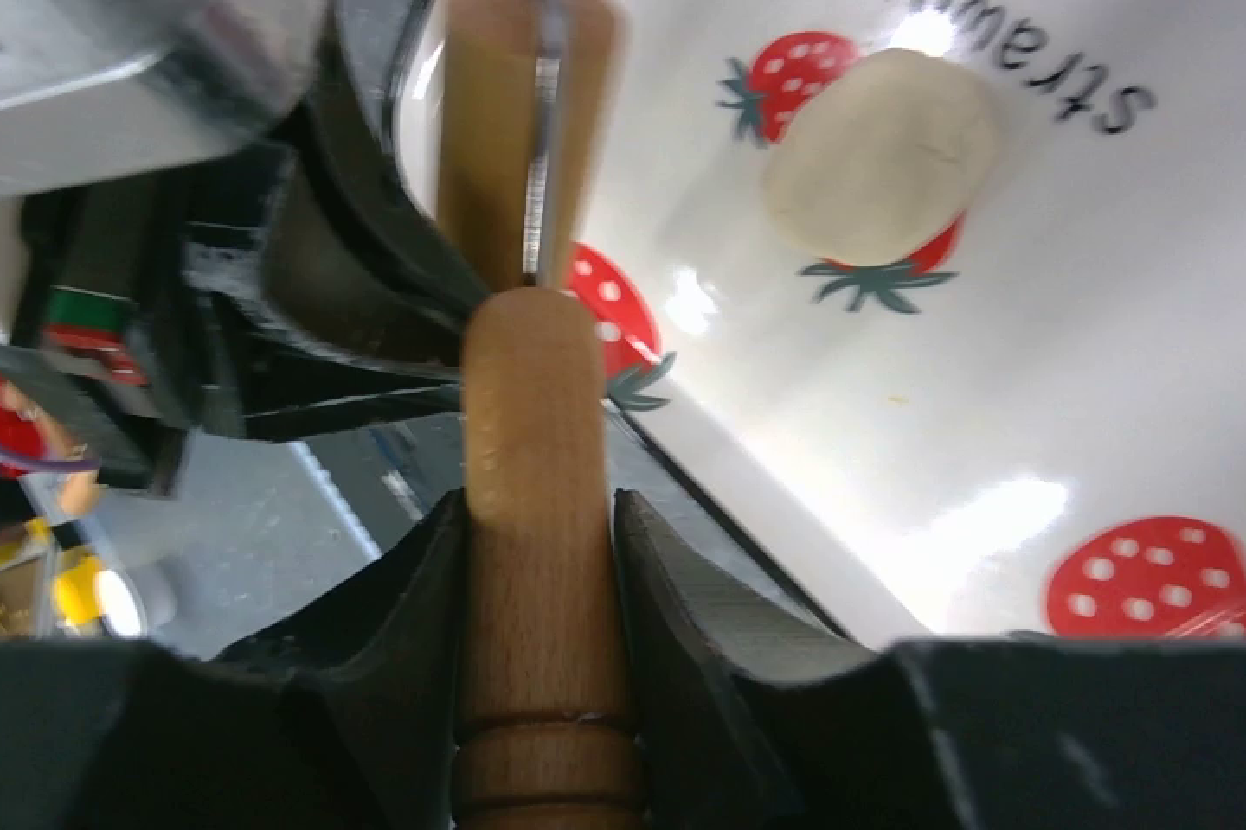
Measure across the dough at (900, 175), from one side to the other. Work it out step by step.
Actual size ~ 5.3 cm
Edge pixels: (818, 93), (949, 224)
Size in the image = sqrt((949 - 818)**2 + (224 - 93)**2) = 185 px
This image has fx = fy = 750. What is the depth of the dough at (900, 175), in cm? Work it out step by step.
Distance = focal length * actual size / size in the image = 750 * 5.3 / 185 = 21.5 cm
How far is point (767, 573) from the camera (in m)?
0.273
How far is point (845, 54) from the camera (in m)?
0.220
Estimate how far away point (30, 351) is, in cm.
9.2
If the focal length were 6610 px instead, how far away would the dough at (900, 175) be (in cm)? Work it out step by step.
Distance = focal length * actual size / size in the image = 6610 * 5.3 / 185 = 189.4 cm
